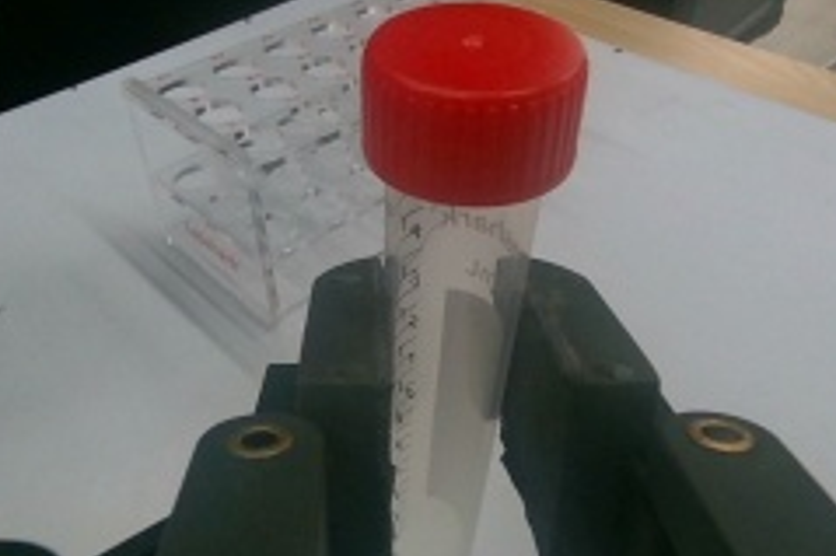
open gripper how much for the red cap at (470, 64)?
Approx. 1.9cm
